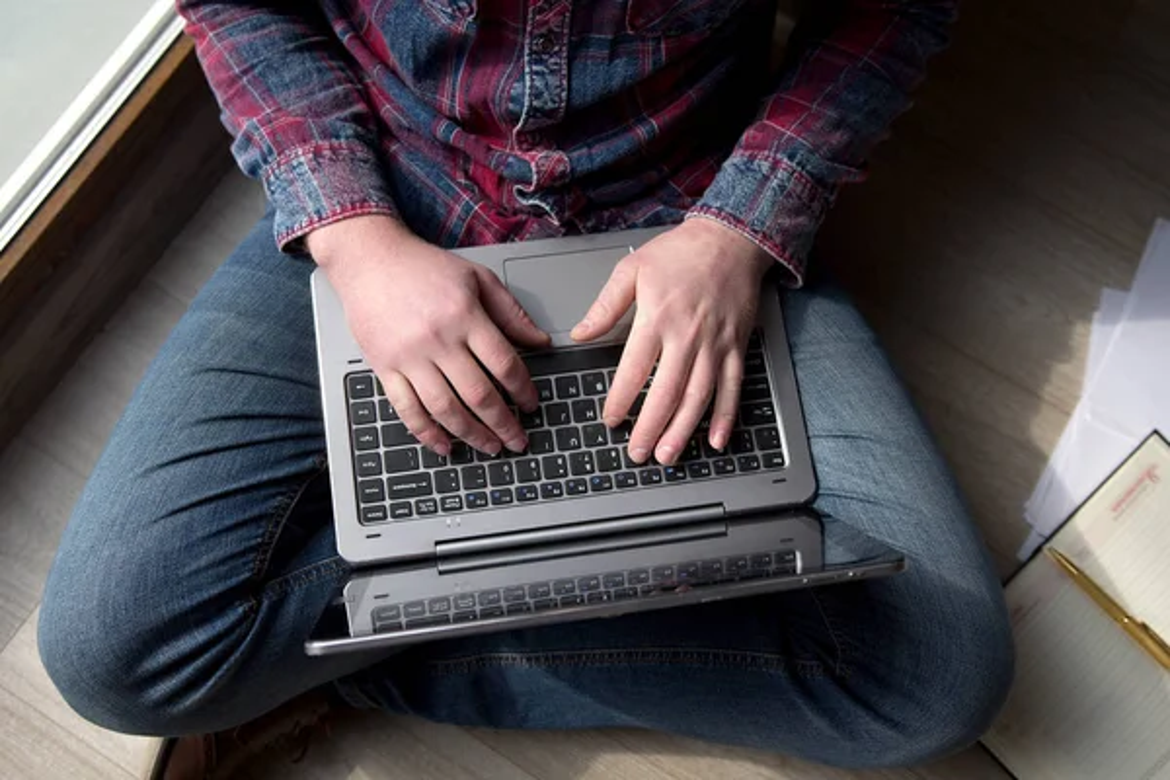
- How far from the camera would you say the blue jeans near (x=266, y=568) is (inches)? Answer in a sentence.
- The blue jeans near (x=266, y=568) appears at a camera distance of 40.6 in.
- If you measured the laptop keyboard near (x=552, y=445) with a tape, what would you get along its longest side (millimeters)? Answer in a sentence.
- Tip to tip, the laptop keyboard near (x=552, y=445) measures about 257 mm.
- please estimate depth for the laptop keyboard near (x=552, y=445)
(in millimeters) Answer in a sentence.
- Relative to the camera, the laptop keyboard near (x=552, y=445) sits at a depth of 1000 mm.
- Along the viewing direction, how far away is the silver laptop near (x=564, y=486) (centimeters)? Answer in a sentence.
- The silver laptop near (x=564, y=486) appears at a camera distance of 99.3 cm.
